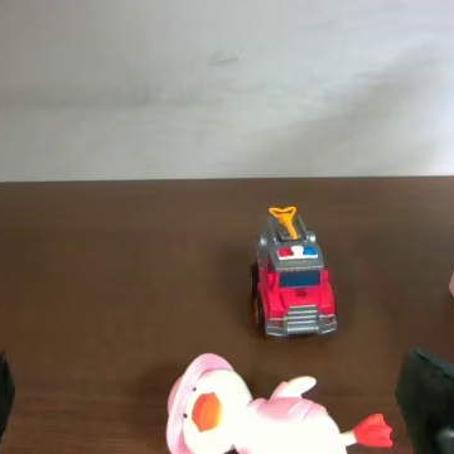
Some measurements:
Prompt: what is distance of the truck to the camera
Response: 12.8 in

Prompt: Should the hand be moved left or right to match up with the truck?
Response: right

